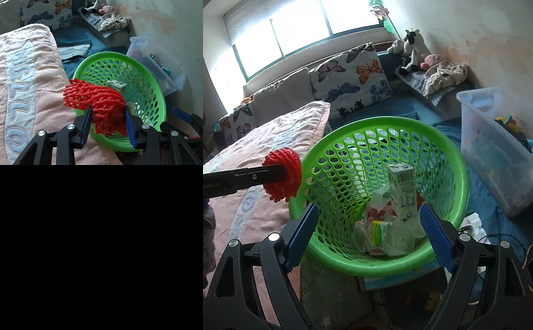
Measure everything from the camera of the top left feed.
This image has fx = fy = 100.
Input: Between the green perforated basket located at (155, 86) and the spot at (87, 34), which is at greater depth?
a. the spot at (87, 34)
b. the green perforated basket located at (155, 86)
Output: a
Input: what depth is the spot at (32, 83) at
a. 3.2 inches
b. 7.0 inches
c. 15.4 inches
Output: b
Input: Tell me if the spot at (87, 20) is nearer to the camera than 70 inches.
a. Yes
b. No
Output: a
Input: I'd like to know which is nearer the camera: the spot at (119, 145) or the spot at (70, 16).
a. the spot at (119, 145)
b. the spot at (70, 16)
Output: a
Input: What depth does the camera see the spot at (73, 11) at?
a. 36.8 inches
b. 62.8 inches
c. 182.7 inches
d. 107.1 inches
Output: a
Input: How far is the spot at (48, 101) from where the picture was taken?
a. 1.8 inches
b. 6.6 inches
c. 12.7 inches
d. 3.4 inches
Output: b
